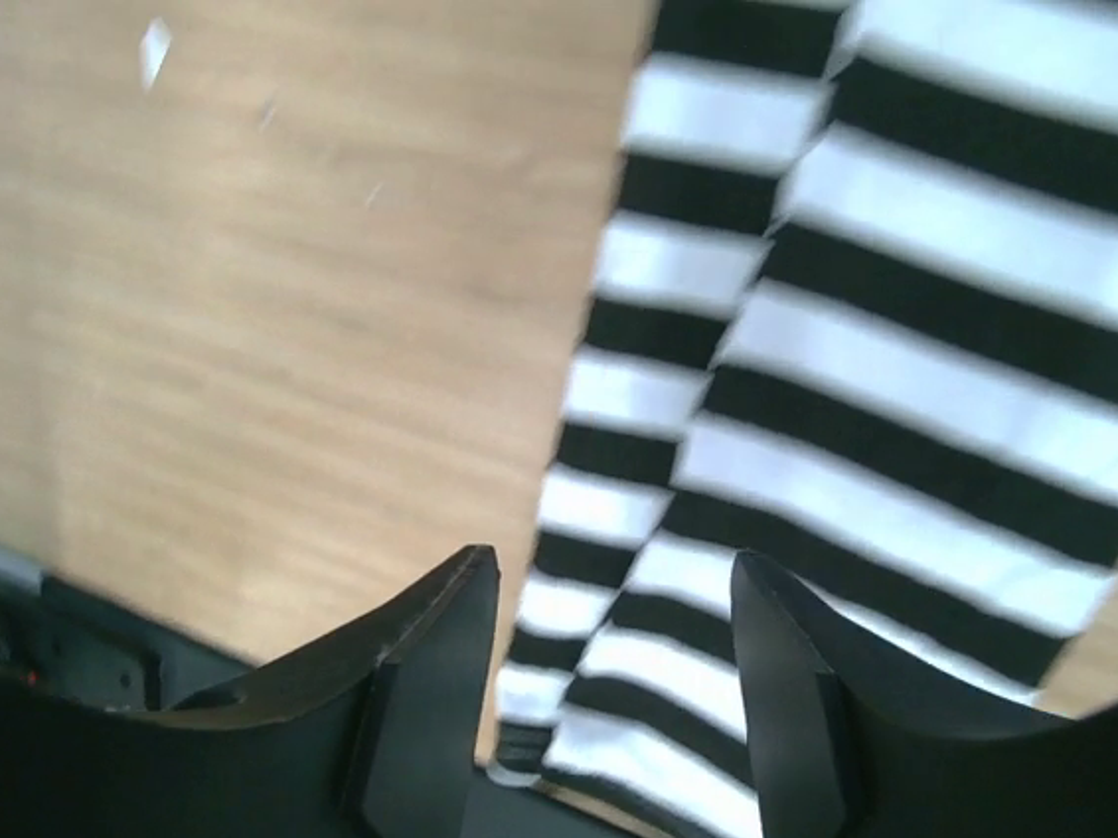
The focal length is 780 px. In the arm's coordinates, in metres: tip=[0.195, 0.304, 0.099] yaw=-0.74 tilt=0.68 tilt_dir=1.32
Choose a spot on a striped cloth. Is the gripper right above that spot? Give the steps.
Striped cloth: at (986, 317)
Where the gripper would land: (705, 469)
Offset right in the picture ≈ 0.066 m
Offset up in the picture ≈ 0.044 m
Picture right, in the arm's axes = (cos(yaw), sin(yaw)) = (cos(-0.74), sin(-0.74)) = (0.738, -0.674)
Picture up, in the arm's axes = (-sin(yaw), cos(yaw)) = (0.674, 0.738)
Move = offset right * picture right + offset up * picture up = 0.066 * (0.738, -0.674) + 0.044 * (0.674, 0.738) = (0.078, -0.012) m
Goal = tip + move = (0.195, 0.304) + (0.078, -0.012) = (0.273, 0.292) m
Distance to move = sqrt(0.078^2 + (-0.012)^2) = 0.079 m
Lined up (within 0.02 m)? 0.079 >= 0.02, so no
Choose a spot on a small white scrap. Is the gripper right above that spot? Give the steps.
Small white scrap: at (157, 40)
Where the gripper would land: (705, 469)
Offset right in the picture ≈ -0.188 m
Offset up in the picture ≈ 0.121 m
Picture right, in the arm's axes = (cos(yaw), sin(yaw)) = (cos(-0.74), sin(-0.74)) = (0.738, -0.674)
Picture up, in the arm's axes = (-sin(yaw), cos(yaw)) = (0.674, 0.738)
Move = offset right * picture right + offset up * picture up = -0.188 * (0.738, -0.674) + 0.121 * (0.674, 0.738) = (-0.057, 0.216) m
Goal = tip + move = (0.195, 0.304) + (-0.057, 0.216) = (0.138, 0.520) m
Distance to move = sqrt((-0.057)^2 + 0.216^2) = 0.223 m
Lined up (within 0.02 m)? 0.223 >= 0.02, so no
